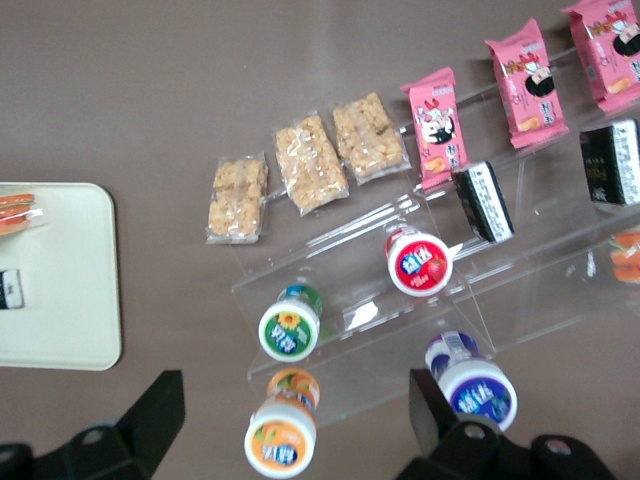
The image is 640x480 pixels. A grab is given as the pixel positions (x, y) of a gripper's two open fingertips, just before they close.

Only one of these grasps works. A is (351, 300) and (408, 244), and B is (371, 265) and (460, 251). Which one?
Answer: B

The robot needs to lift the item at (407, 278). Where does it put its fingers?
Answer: [[384, 286], [447, 232]]

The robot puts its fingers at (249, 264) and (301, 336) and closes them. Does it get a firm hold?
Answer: No

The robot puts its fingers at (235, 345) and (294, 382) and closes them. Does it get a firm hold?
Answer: No

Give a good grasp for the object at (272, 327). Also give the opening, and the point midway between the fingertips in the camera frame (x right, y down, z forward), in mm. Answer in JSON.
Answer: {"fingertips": [[259, 305], [327, 340]], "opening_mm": 75, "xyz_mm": [-30, 81, 378]}

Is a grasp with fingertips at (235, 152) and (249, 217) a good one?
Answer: No

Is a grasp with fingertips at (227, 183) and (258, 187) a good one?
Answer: No

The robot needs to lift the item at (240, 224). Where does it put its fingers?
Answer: [[208, 197], [273, 201]]

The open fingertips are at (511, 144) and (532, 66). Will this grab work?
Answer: No

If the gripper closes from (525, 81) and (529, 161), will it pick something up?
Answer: No

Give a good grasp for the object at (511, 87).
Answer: [[484, 114], [557, 77]]

